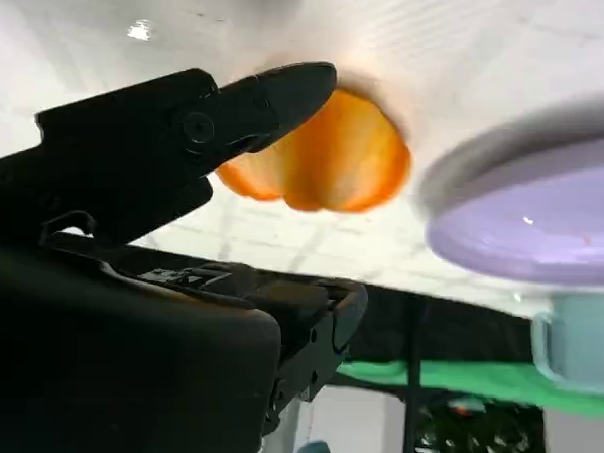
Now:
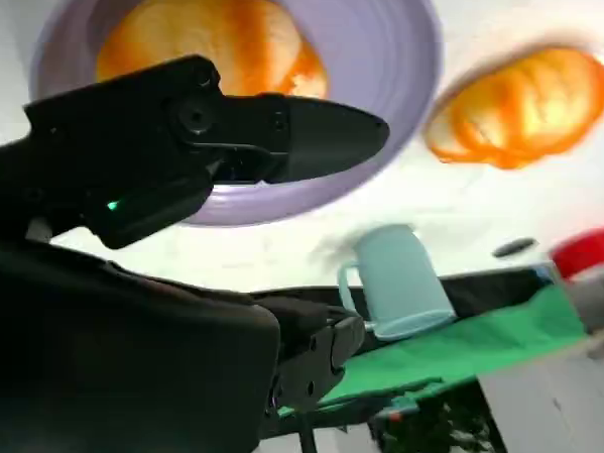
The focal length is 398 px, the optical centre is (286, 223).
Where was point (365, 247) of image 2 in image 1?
[568, 302]
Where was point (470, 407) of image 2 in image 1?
[520, 422]
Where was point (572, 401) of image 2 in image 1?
out of view
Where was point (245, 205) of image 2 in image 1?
[514, 262]
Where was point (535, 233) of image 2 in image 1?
out of view
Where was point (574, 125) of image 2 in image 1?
out of view
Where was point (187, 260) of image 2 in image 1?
[403, 264]
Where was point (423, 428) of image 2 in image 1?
[461, 418]
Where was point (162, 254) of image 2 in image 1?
[390, 257]
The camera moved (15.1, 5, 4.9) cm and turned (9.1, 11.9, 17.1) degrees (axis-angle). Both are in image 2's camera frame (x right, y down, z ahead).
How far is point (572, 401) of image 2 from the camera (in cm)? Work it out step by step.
Match in image 1: out of view, so can't triangulate
Estimated depth ≈ 191.9 cm
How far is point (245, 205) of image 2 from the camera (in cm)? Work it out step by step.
Match in image 1: (514, 262)
Lens distortion: small
Corrected for the turn = (514, 262) rotated by (-9.1, -11.9, -17.1) degrees = (428, 267)
Disparity in x = 428 - 245 = 183 px
Pixels from centre = 428 - 286 = 142 px
Depth = (focal length · move right - pixels from centre · move ahead) / disparity = (398 · 15.1 - 142 · 4.9) / 183 = (6009.8 - 695.8) / 183 = 5314 / 183 = 29.0 cm
